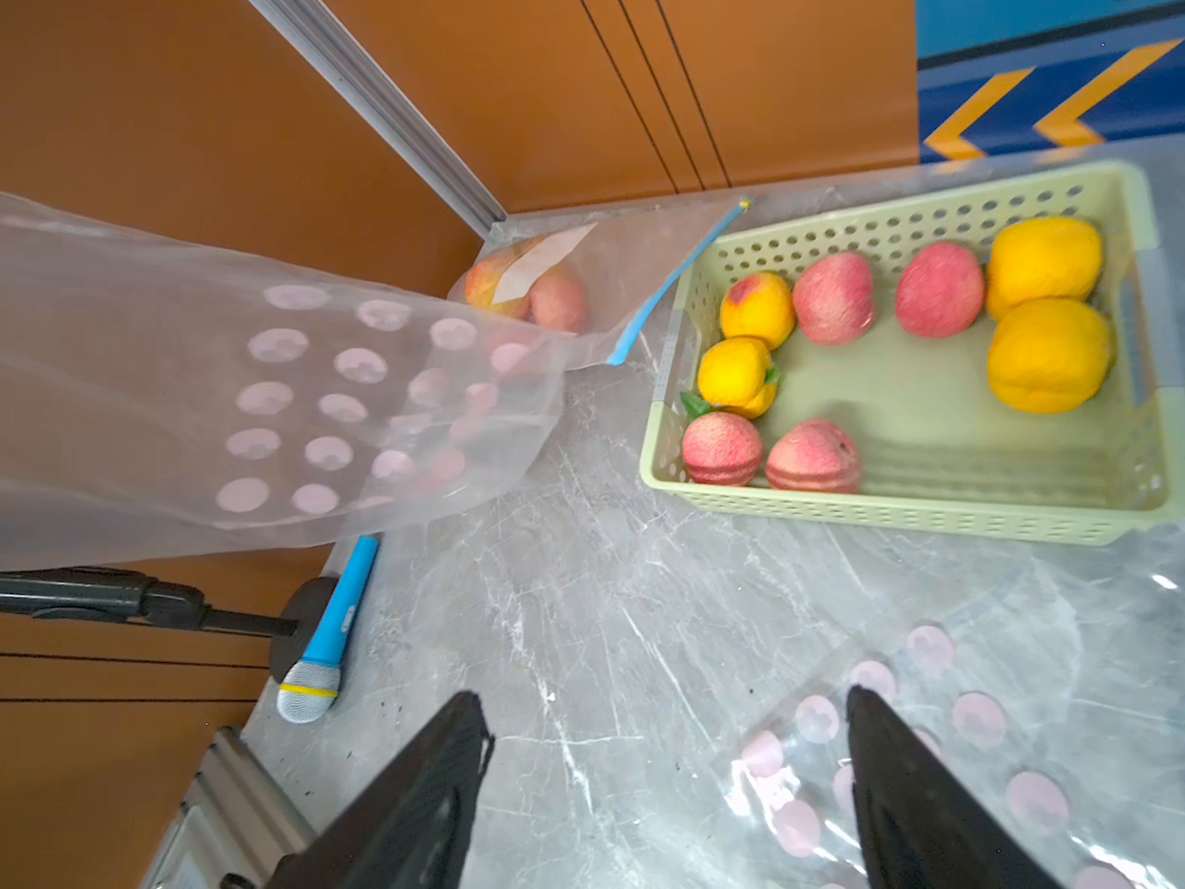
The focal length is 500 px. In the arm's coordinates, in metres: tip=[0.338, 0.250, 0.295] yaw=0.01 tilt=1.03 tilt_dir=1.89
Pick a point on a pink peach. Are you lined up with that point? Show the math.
Pink peach: at (834, 304)
Spot straight below the gripper: (865, 724)
Gap right in the image ~ 0.032 m, after correcting for the viewing angle (in raw pixels, the point is left of the landing spot)
Gap up in the image ~ 0.257 m
Image right, in the arm's axes = (cos(yaw), sin(yaw)) = (cos(0.01), sin(0.01)) = (1.000, 0.010)
Image up, in the arm's axes = (-sin(yaw), cos(yaw)) = (-0.010, 1.000)
Move = gap right * image right + gap up * image up = 0.032 * (1.000, 0.010) + 0.257 * (-0.010, 1.000) = (0.029, 0.257) m
Goal = tip + move = (0.338, 0.250) + (0.029, 0.257) = (0.367, 0.507) m
Distance to move = sqrt(0.029**2 + 0.257**2) = 0.259 m
Lined up (within 0.02 m)? 0.259 >= 0.02, so no
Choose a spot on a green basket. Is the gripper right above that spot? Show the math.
Green basket: at (967, 467)
Spot straight below the gripper: (865, 724)
Gap right in the image ~ 0.092 m
Gap up in the image ~ 0.145 m
Image right, in the arm's axes = (cos(yaw), sin(yaw)) = (cos(0.01), sin(0.01)) = (1.000, 0.010)
Image up, in the arm's axes = (-sin(yaw), cos(yaw)) = (-0.010, 1.000)
Move = gap right * image right + gap up * image up = 0.092 * (1.000, 0.010) + 0.145 * (-0.010, 1.000) = (0.091, 0.146) m
Goal = tip + move = (0.338, 0.250) + (0.091, 0.146) = (0.429, 0.396) m
Distance to move = sqrt(0.091**2 + 0.146**2) = 0.172 m
Lined up (within 0.02 m)? 0.172 >= 0.02, so no
